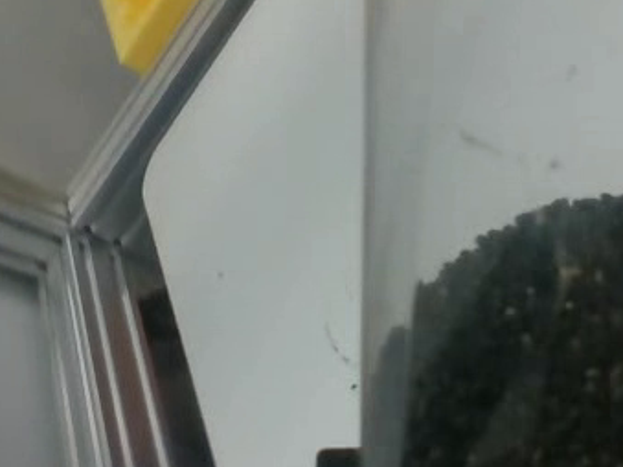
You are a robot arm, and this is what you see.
Would the spot at (282, 440) be more than 30 inches from the camera in this shot? Answer: No
how far away is the spot at (217, 28) from the camera in this shot
I need it in inches. Reply in plain English. Answer: Roughly 35.5 inches from the viewpoint.
Find which of the spot at (318, 74) and the spot at (192, 135) lies farther from the camera. Reply in plain English. Answer: The farther one is the spot at (192, 135).
Estimate the distance from the camera to the spot at (125, 24). I need it in inches. Reply in plain English. Answer: It's 40.3 inches away.
Need depth of the spot at (188, 307) from the camera. I need it in inches. Reply in plain English. Answer: Estimated at 26.8 inches.
